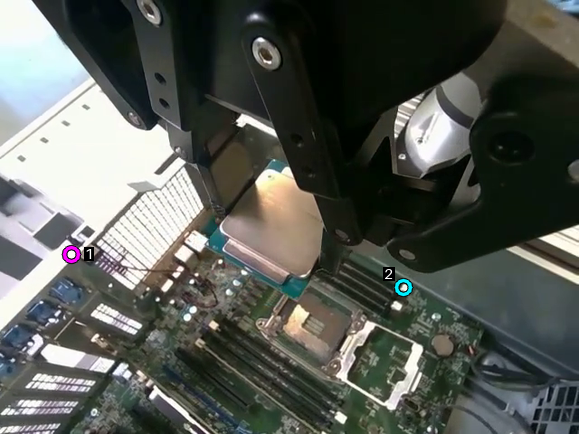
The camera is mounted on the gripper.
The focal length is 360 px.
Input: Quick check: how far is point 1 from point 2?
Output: 11 in
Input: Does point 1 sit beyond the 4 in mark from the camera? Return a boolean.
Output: true
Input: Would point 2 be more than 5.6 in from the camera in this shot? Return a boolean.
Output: true
